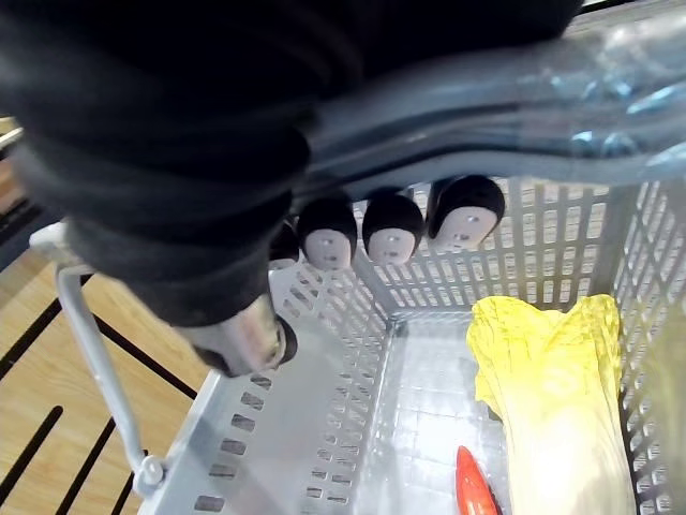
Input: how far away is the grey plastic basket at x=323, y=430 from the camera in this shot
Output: around 26.0cm
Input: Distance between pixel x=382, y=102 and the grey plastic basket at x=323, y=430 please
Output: around 25.6cm
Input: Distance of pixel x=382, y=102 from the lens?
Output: around 6.4cm
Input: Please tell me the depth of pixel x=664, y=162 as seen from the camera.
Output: around 6.9cm
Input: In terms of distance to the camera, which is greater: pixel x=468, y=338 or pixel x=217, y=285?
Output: pixel x=468, y=338
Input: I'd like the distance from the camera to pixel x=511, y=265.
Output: around 27.4cm
